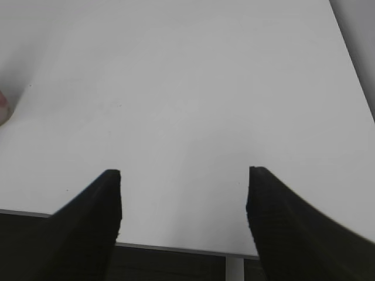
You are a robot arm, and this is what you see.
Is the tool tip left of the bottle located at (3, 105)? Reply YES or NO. NO
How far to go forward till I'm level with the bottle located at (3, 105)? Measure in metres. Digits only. 0.307
